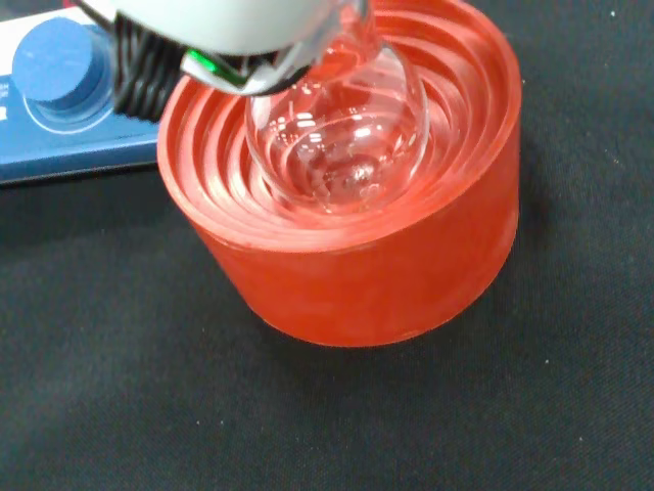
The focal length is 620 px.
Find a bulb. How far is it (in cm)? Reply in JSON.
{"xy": [337, 143], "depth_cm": 15.7}
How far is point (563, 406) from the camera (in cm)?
15.1
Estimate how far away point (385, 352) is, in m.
0.169
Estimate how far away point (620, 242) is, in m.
0.172
